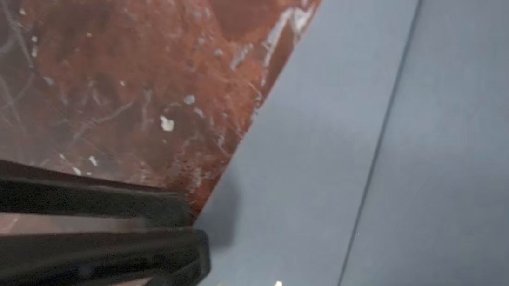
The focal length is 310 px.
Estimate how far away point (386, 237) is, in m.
0.08
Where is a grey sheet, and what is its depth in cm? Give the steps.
Position in the image: (276, 221)
Endpoints: (225, 173), (348, 243)
Size in the image = √((348 - 225)² + (243 - 173)²) = 142 px
Physical size ≈ 4.5 cm
Depth = focal length × physical size / size in the image = 310 × 4.5 / 142 = 9.8 cm
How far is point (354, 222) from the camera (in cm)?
8.7
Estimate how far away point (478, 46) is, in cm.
7.4
